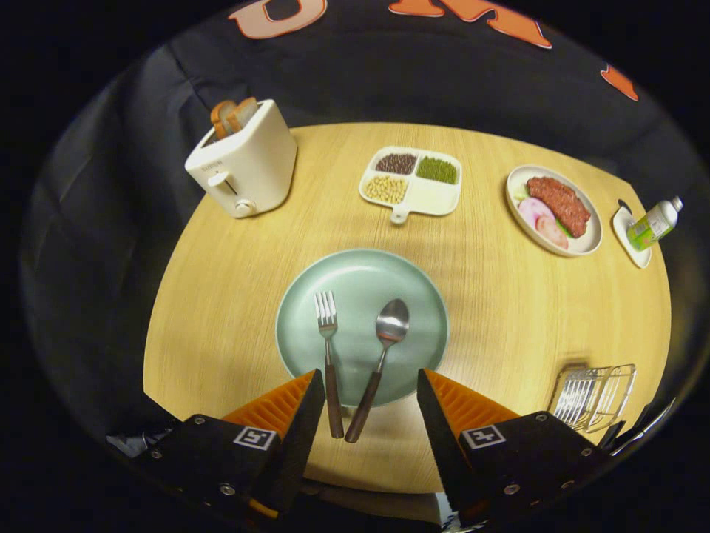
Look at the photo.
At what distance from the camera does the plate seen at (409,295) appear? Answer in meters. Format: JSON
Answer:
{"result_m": 0.305}
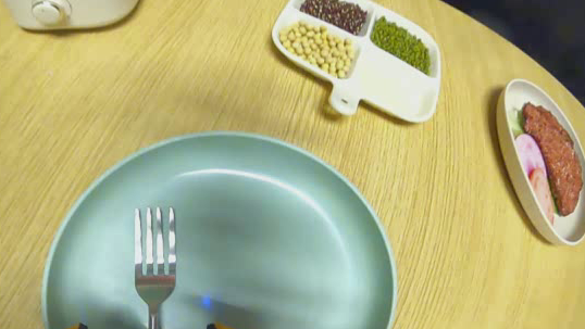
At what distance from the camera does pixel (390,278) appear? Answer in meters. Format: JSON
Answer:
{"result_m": 0.214}
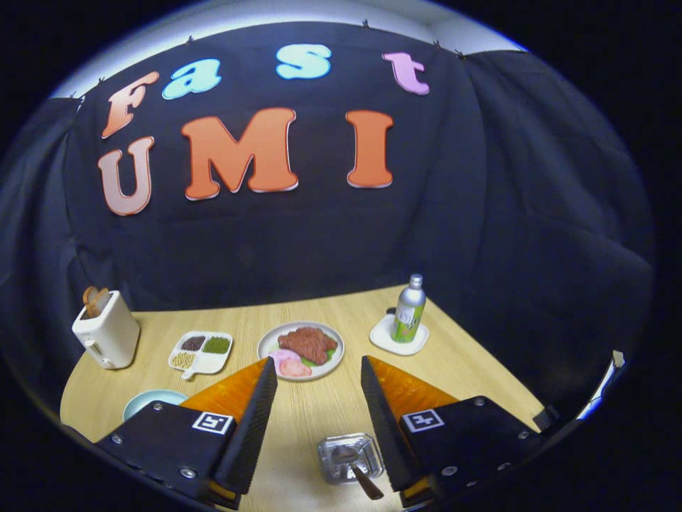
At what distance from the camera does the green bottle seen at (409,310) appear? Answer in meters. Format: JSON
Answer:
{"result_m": 0.492}
